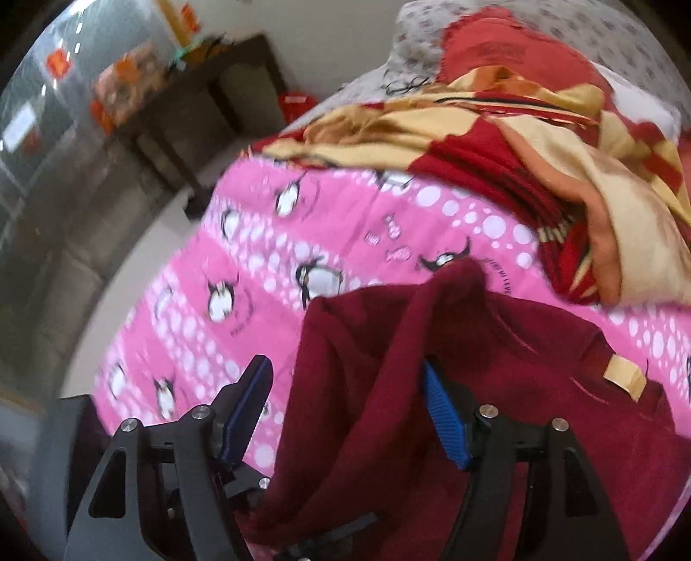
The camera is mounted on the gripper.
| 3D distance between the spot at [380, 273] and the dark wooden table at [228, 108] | 230.2 cm. |
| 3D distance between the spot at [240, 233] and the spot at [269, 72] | 153.8 cm. |
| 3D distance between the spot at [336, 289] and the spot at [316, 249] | 4.2 cm. |
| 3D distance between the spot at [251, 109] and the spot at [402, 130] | 190.5 cm. |
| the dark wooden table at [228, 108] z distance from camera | 165.2 cm. |
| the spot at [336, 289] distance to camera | 22.0 cm. |
